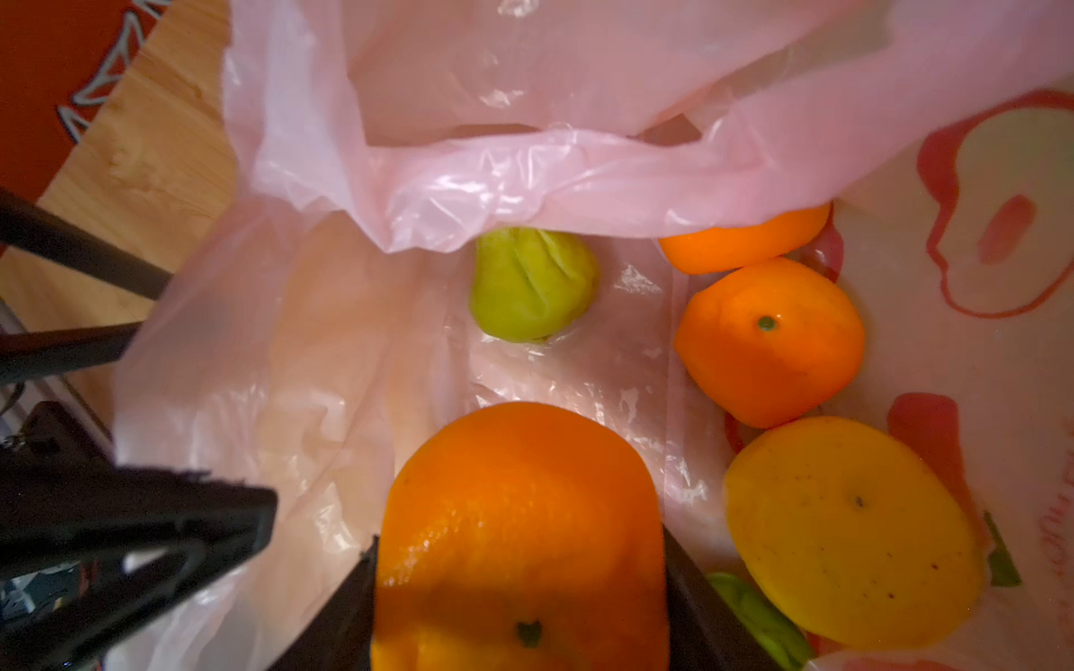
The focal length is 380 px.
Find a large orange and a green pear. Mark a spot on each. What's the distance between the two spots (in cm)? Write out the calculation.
Large orange: at (717, 250), depth: about 17.4 cm
Green pear: at (538, 271), depth: about 18.0 cm
Gap in the image plane: about 8.3 cm
Depth gap = 18.0 - 17.4 = 0.6 cm
Total distance = sqrt(gap in the image plane^2 + depth gap^2) = sqrt(8.3^2 + 0.6^2) = 8.3 cm
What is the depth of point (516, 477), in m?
0.079
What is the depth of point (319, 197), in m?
0.090
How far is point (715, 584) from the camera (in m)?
0.175
